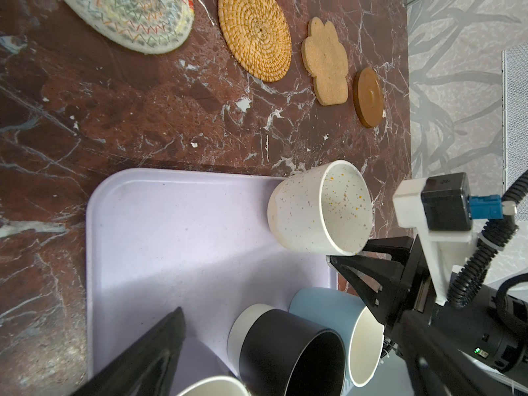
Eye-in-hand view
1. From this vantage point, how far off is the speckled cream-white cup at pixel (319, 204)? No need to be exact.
20 cm
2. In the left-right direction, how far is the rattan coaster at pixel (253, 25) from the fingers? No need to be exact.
Left 4 cm
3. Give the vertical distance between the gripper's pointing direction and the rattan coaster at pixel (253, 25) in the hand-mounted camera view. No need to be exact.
Up 14 cm
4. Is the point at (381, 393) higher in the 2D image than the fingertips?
No
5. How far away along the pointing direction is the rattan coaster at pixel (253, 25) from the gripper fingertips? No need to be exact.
26 cm
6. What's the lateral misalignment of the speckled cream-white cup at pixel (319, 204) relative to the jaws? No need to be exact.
Right 3 cm
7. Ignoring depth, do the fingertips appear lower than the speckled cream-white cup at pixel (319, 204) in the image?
Yes
